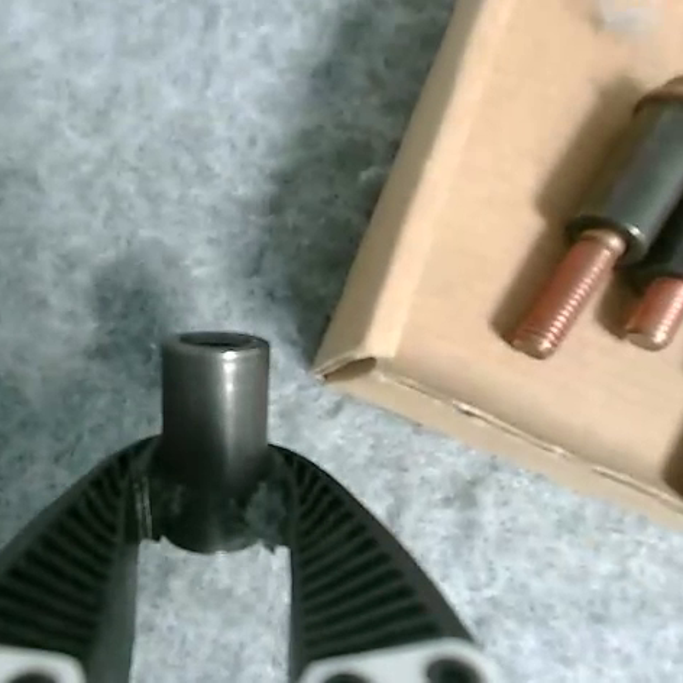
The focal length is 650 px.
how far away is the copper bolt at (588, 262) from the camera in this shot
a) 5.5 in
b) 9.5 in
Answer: a
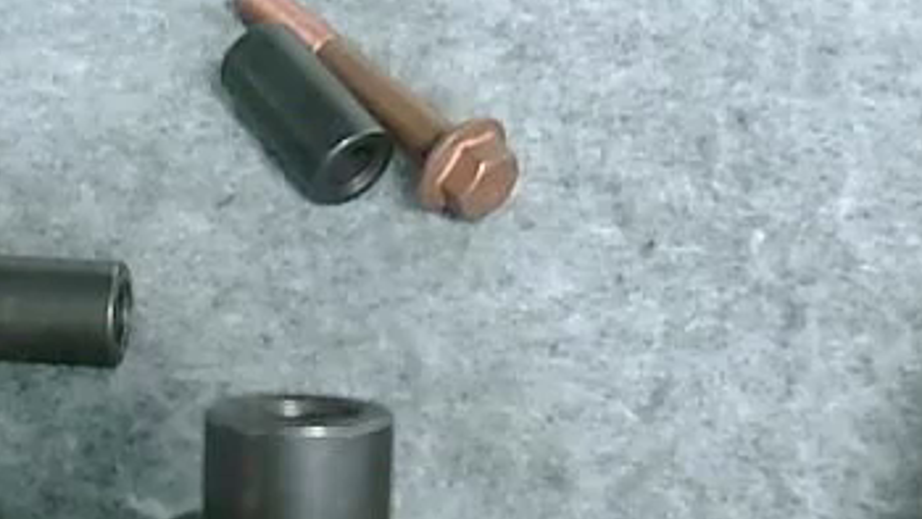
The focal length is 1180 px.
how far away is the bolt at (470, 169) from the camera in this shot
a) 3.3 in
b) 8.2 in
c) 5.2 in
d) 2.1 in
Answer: b
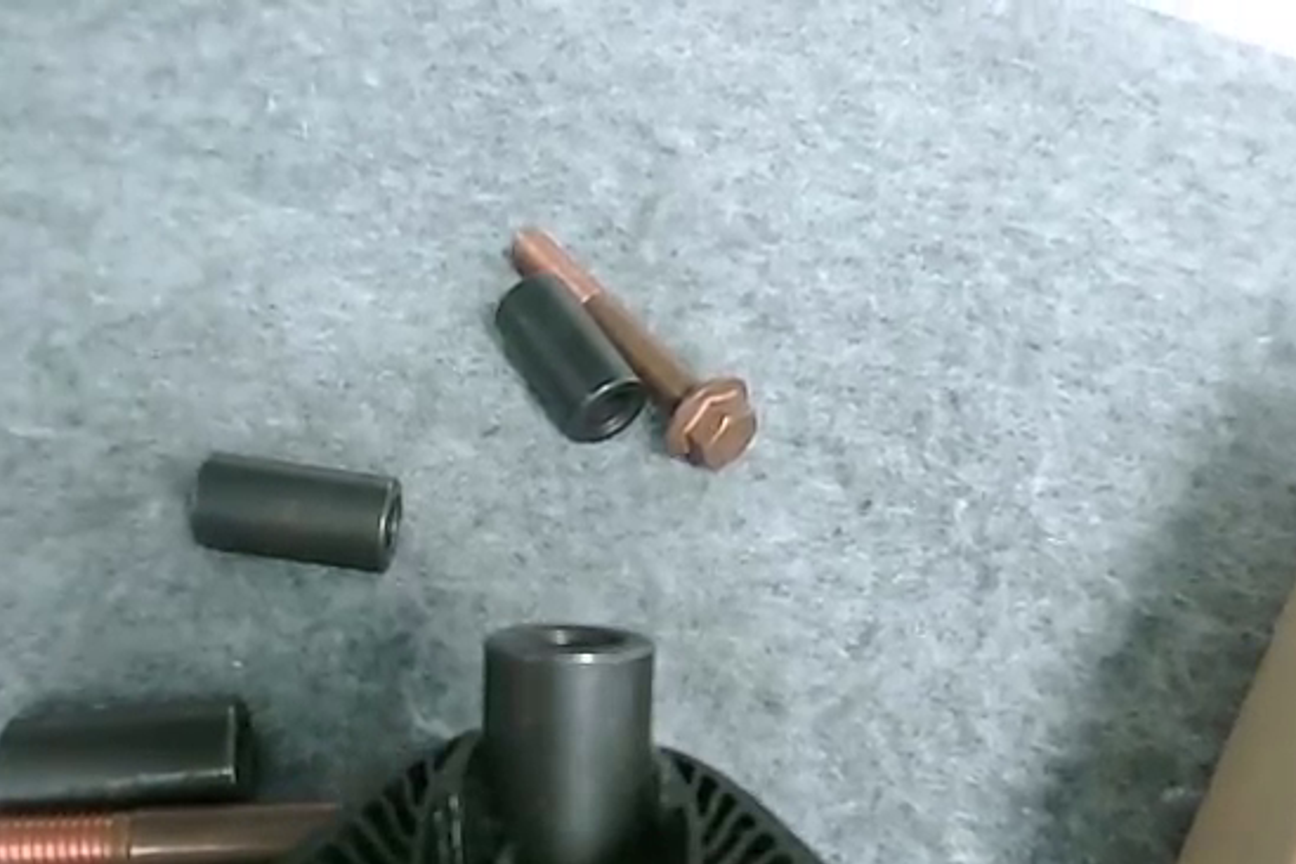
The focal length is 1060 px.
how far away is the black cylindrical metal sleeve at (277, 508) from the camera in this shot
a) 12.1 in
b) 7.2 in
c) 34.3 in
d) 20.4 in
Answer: b
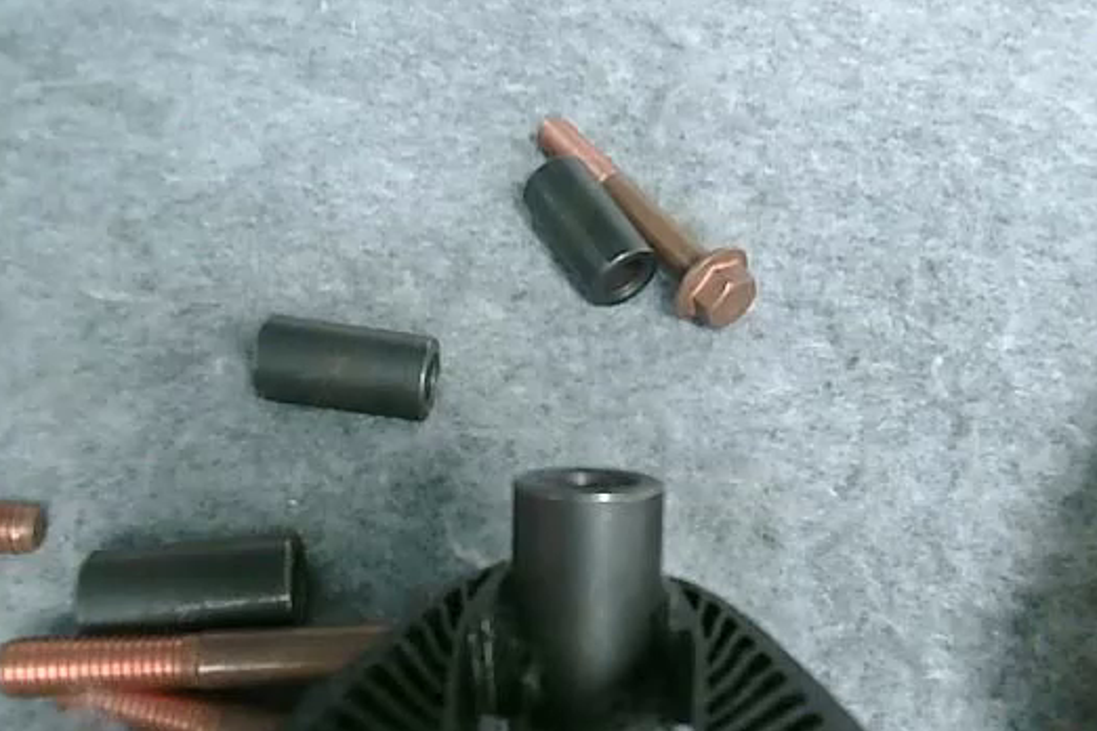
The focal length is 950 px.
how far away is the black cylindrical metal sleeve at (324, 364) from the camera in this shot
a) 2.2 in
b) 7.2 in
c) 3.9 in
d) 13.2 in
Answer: b
